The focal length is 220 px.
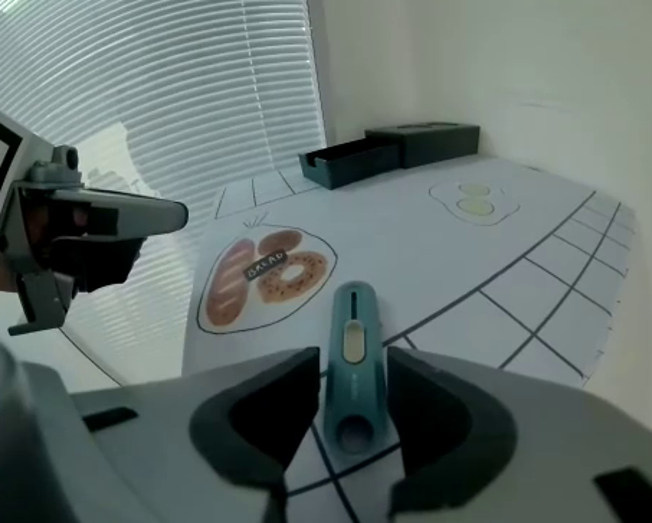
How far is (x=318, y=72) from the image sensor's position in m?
0.422

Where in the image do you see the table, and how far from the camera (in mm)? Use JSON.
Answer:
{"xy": [495, 275], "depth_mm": 141}

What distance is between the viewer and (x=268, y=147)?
0.519m

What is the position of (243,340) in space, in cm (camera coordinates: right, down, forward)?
(-5.8, 5.6, 14.8)

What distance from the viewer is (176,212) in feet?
0.526

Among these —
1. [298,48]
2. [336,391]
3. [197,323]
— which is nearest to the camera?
[336,391]

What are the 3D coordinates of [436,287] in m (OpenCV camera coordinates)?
(0.082, 0.020, 0.148)

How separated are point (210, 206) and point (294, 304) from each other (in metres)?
0.505

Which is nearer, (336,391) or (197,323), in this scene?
(336,391)

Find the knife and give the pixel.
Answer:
[351,347]

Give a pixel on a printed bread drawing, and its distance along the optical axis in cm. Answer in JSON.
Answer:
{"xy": [262, 275], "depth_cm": 20.1}

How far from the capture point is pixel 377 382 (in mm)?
94

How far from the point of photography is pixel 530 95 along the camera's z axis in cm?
23.4

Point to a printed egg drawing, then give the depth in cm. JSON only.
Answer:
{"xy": [474, 203], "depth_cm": 22.8}

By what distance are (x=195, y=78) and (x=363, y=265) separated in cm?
57.3

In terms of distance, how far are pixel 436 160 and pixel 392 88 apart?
1.004 feet

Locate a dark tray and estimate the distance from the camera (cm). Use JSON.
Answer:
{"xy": [387, 152], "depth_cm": 34.7}

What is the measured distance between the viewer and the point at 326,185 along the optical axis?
35.0 cm

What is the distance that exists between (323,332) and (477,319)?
0.102 meters

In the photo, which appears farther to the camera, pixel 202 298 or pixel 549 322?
pixel 202 298

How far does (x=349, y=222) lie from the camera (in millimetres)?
247

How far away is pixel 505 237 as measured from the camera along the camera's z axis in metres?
0.170
